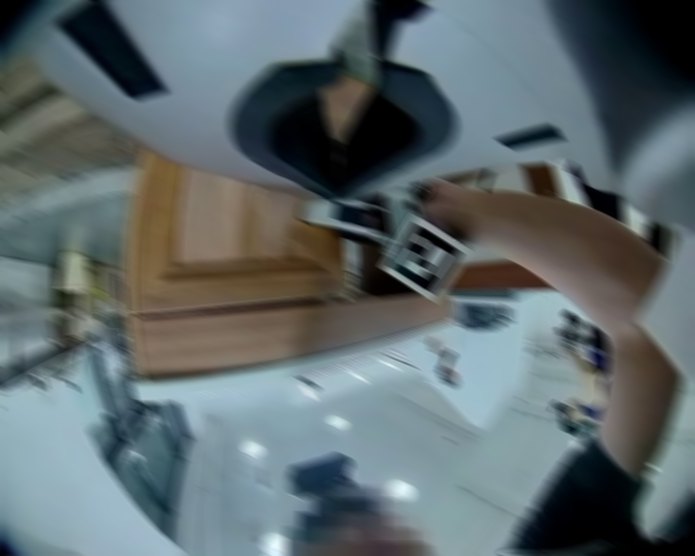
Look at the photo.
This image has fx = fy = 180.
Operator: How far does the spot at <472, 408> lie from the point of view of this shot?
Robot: 9.6 feet, roughly.
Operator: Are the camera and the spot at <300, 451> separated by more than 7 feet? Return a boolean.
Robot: True
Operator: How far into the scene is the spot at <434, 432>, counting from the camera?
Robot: 15.0 feet from the camera.
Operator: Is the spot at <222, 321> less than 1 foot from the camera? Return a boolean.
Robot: True
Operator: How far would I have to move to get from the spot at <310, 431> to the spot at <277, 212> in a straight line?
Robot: Estimated: 23.3 feet.
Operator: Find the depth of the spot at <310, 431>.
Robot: Close to 16.0 feet.
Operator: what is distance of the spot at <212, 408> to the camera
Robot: Estimated at 13.9 feet.
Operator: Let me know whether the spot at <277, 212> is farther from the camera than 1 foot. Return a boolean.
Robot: False
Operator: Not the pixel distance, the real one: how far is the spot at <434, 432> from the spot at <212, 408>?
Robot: Around 24.5 feet, point to point.
